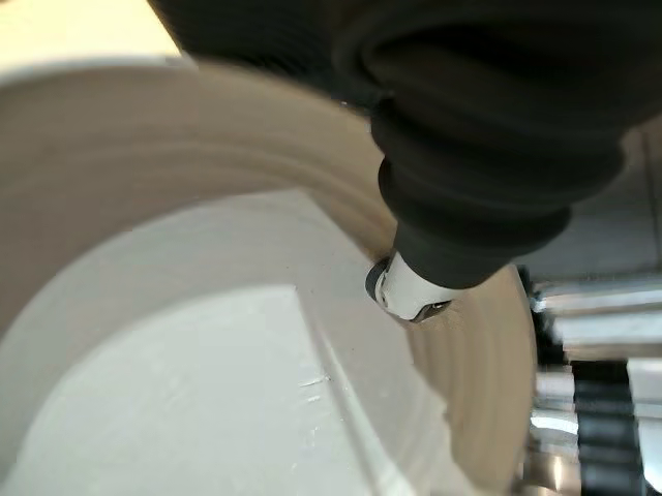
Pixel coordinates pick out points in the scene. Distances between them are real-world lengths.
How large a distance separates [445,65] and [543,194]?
0.124 ft

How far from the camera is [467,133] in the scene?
6.8 centimetres

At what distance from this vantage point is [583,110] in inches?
2.96

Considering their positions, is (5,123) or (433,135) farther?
(5,123)

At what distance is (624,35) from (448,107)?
0.038 m

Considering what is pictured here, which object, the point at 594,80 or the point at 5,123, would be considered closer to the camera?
the point at 594,80

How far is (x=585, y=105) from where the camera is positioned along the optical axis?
0.245 feet

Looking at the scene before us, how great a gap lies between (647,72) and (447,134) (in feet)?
0.149

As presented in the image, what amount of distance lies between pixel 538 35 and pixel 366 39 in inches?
1.35

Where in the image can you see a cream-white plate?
[207, 393]

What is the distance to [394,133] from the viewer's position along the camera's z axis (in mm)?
77

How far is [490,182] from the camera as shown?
0.073 m

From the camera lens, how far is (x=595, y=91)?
7.3 centimetres

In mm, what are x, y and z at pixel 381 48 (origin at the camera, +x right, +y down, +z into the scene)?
(9, -44, 66)

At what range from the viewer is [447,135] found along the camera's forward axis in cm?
7.1

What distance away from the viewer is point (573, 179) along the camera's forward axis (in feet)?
0.264

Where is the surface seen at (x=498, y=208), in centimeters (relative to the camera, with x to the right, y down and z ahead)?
(3.8, -1.4, 7.8)
